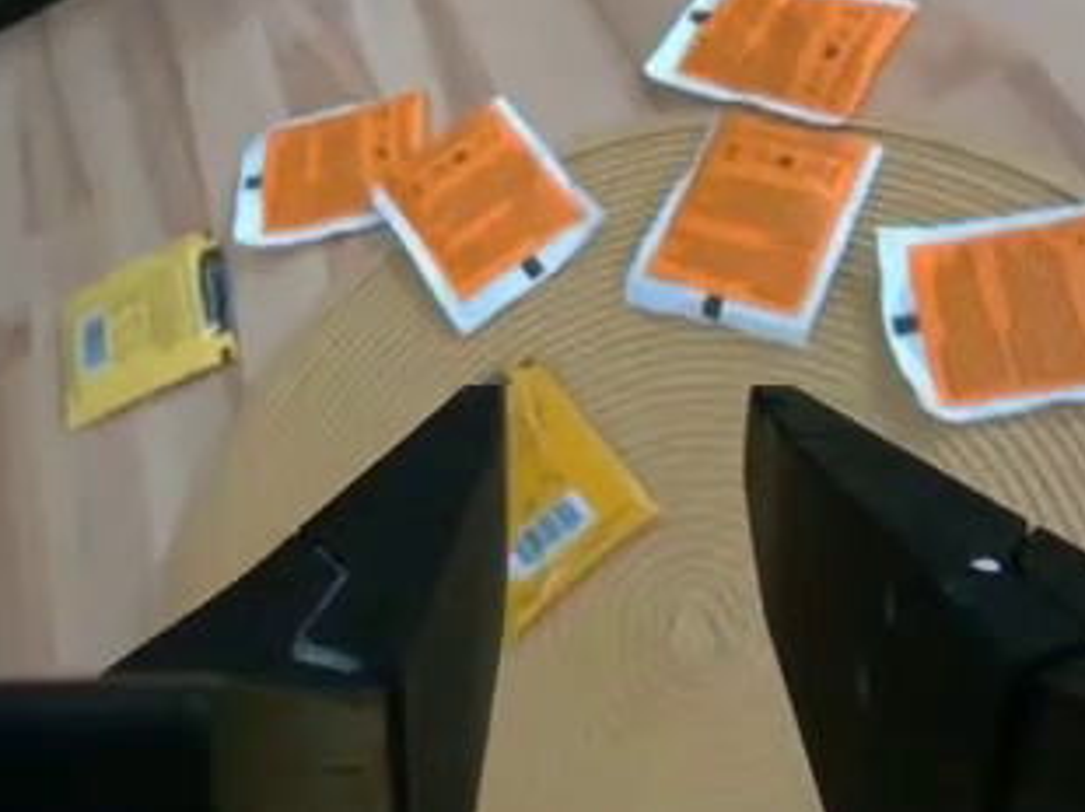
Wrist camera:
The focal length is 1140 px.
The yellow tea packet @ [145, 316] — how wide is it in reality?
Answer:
0.074 m
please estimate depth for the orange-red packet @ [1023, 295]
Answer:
0.342 m
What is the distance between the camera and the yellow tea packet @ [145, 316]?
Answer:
0.461 m
